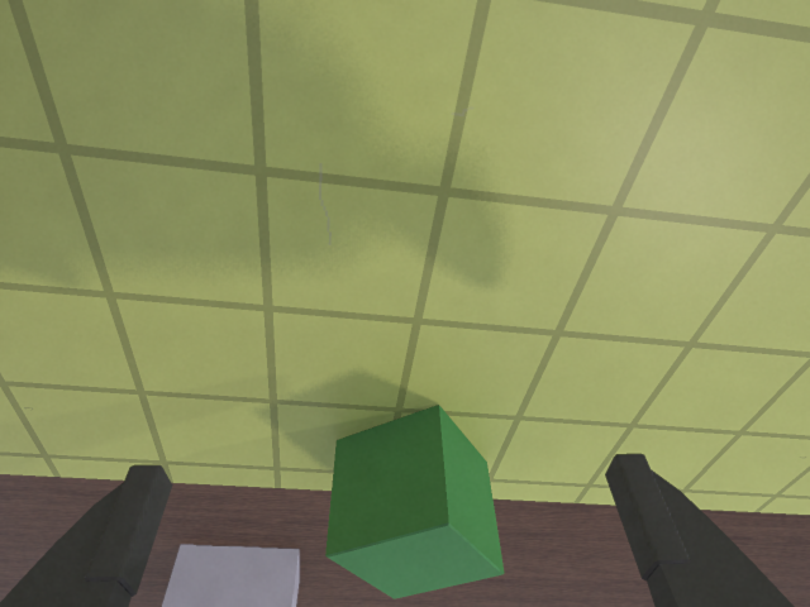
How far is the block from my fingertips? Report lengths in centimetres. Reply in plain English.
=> Approximately 4.4 cm.
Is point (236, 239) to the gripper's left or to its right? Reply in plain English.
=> Pretty sure it's left.
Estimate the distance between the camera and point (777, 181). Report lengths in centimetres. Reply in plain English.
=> Depth: 12.3 cm.
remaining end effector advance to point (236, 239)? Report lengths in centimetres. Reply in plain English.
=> 4.7 cm ahead.
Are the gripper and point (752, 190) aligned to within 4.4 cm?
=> no
